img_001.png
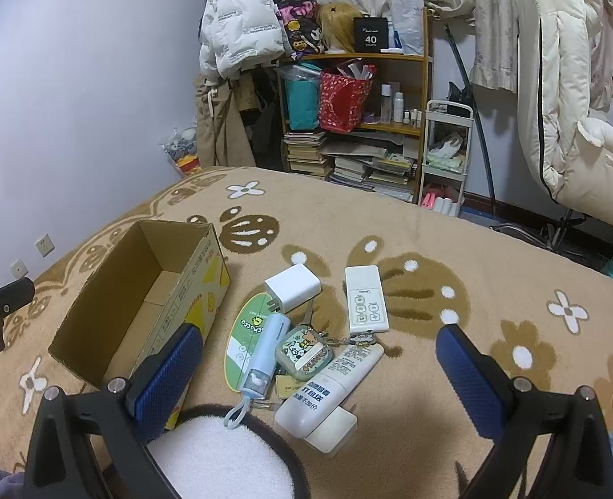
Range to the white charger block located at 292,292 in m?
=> 0.36 m.
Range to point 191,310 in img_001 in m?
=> 0.29 m.
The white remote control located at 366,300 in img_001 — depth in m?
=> 0.35 m.
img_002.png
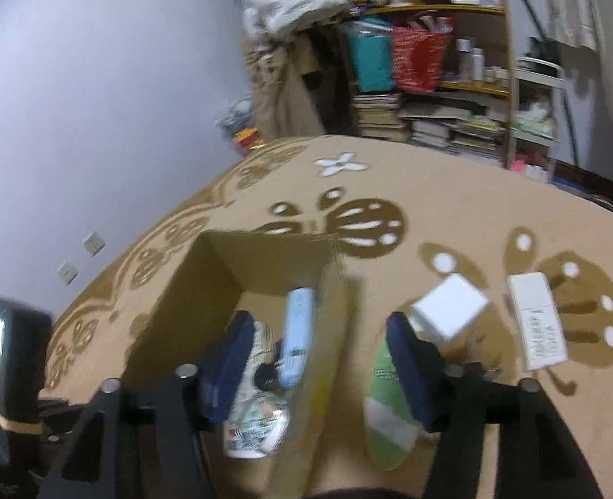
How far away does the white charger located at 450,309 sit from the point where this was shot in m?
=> 0.23 m.
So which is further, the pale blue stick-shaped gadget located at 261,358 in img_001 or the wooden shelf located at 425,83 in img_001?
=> The wooden shelf.
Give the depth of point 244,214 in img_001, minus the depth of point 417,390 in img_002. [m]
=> 0.47 m.
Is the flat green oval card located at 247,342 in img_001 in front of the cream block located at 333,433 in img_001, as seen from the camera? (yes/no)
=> No.
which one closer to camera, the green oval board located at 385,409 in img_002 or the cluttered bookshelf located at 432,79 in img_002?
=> The green oval board.
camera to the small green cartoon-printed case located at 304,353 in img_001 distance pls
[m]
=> 0.28 m.
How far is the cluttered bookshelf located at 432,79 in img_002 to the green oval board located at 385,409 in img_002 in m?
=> 0.99 m.
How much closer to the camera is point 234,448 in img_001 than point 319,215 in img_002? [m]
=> 0.17 m.
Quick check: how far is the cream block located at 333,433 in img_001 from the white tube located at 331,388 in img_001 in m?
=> 0.05 m.
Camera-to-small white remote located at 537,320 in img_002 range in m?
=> 0.19 m.
